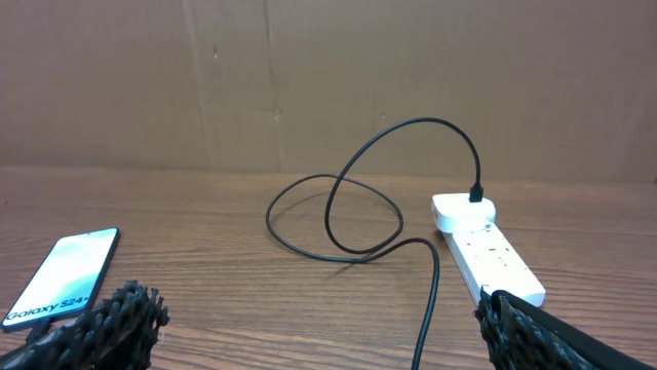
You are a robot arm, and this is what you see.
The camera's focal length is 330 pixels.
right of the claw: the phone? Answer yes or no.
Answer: No
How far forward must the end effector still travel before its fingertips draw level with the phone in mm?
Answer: 201 millimetres
